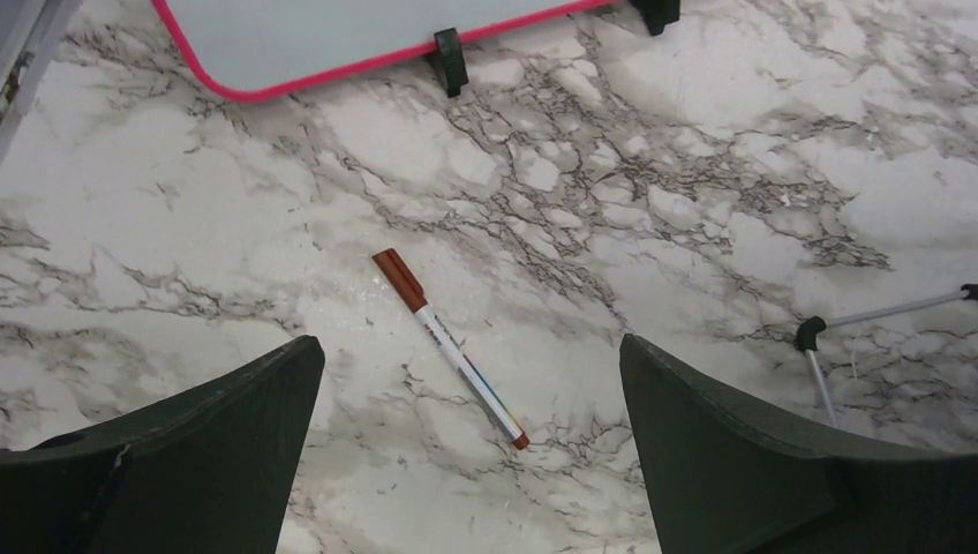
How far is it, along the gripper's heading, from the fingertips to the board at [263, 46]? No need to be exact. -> 183 mm
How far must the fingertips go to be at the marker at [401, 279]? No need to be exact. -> 148 mm
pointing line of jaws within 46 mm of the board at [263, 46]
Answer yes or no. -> No
